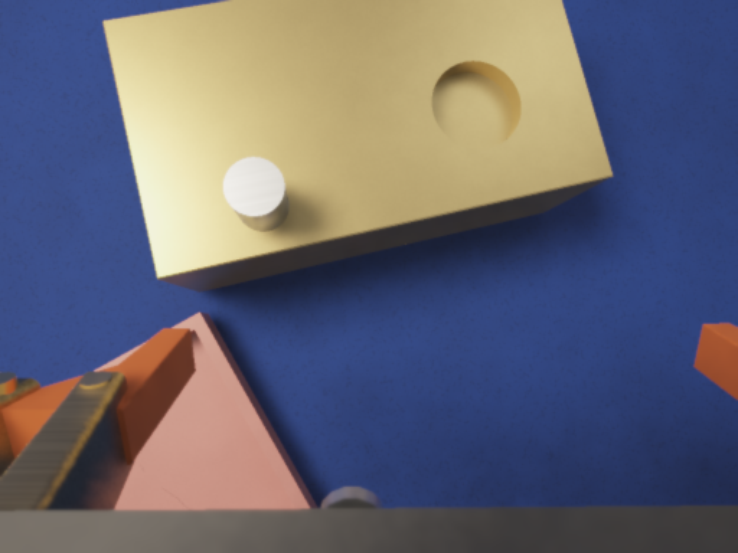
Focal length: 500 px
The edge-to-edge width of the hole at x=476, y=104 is 3.0 centimeters.
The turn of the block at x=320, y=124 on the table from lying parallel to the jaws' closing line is 13°.
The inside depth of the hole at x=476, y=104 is 0.7 centimeters.
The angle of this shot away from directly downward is 8°.
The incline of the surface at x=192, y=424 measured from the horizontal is 0°.
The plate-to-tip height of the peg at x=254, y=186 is 2.1 centimeters.
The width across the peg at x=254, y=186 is 1.6 centimeters.
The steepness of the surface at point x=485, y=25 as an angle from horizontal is 0°.
